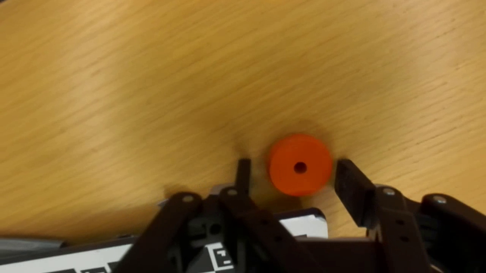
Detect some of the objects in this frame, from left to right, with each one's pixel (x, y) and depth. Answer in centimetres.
gray metal object: [41, 245], 17.6 cm
orange round disc: [299, 164], 16.1 cm

